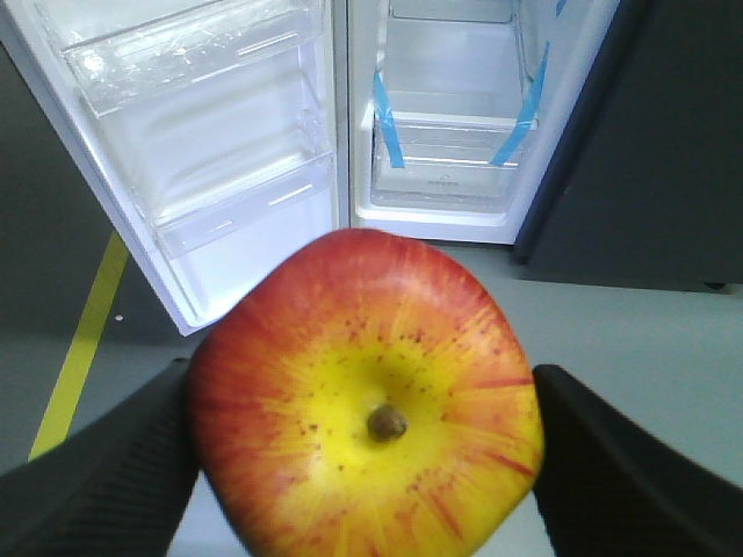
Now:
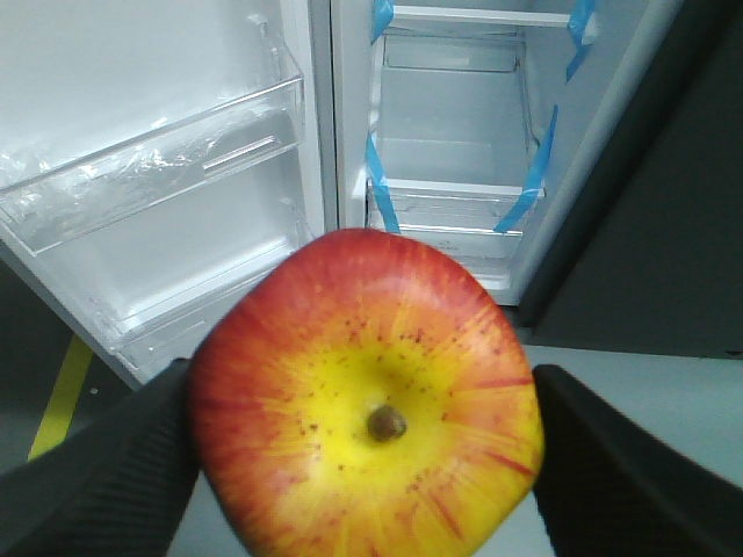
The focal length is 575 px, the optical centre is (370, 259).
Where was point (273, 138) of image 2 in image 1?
[296, 33]
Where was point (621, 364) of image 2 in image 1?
[608, 297]
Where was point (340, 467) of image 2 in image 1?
moved
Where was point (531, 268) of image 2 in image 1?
[524, 202]
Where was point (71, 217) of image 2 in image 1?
[128, 84]
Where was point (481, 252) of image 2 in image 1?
[479, 187]
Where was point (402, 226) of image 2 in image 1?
[405, 160]
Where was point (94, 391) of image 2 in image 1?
[120, 318]
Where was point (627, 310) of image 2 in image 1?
[612, 238]
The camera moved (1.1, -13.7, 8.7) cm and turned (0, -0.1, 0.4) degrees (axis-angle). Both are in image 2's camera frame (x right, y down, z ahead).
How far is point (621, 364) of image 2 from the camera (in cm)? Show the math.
Match in image 1: (608, 297)
Lens distortion: small
Without the rotation = (608, 297) rotated by (0, 0.1, -0.4) degrees = (609, 295)
Parallax in y = 295 - 364 = -69 px
Pixels from centre = 295 - 259 = 36 px
Depth = (focal length * move down - pixels from centre * move ahead) / parallax = (575 * (-13.7) - 36 * 8.7) / (-69) = (-7877.5 - 313.2) / (-69) = -8190.7 / (-69) = 118.7 cm
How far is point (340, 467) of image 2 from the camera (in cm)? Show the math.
Match in image 1: it moved, so can't triangulate
Depth ~ 9.7 cm
